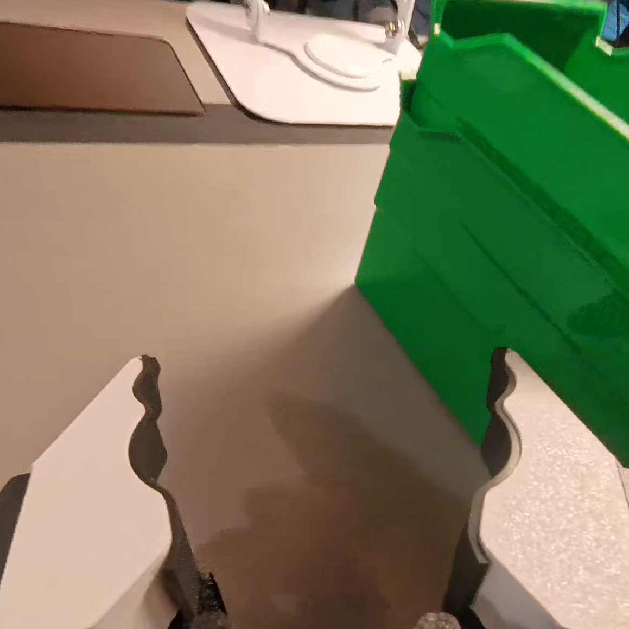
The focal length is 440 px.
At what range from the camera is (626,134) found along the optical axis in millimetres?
122

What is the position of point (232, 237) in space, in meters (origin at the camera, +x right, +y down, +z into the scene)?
(-0.044, -0.038, 0.252)

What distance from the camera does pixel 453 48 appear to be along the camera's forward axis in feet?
0.52

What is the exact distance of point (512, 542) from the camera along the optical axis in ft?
0.21

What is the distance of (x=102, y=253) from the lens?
221 millimetres

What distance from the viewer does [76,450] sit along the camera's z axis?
0.09m

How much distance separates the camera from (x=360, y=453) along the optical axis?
0.18 meters

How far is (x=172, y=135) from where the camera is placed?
11.78 inches

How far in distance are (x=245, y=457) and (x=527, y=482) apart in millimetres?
118

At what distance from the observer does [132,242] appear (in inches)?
9.08

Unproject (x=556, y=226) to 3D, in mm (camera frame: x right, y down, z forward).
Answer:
(75, -25, 141)

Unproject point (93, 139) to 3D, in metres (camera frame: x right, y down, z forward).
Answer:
(-0.125, -0.094, 0.275)

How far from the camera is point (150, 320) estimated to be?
20.2cm
